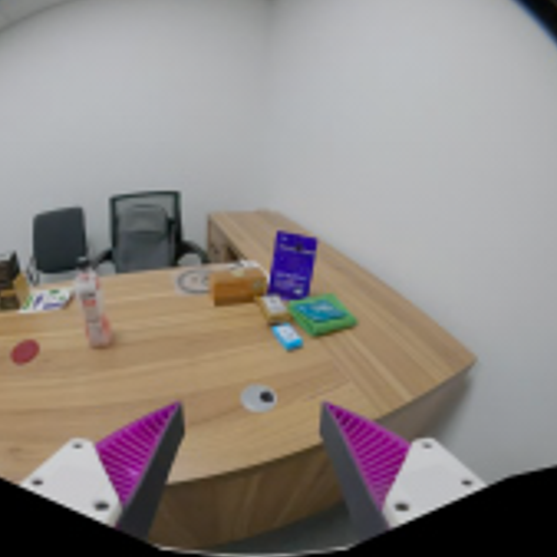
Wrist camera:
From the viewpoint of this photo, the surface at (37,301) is 2.2 feet away.
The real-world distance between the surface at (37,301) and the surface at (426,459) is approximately 3.3 feet.
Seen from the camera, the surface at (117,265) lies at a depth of 4.4 feet.
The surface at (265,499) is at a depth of 1.7 feet.
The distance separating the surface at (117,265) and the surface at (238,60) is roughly 5.4 feet.
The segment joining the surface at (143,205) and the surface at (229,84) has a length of 3.6 feet.
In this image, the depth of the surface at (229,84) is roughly 5.5 feet.
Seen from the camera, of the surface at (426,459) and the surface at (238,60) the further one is the surface at (238,60).
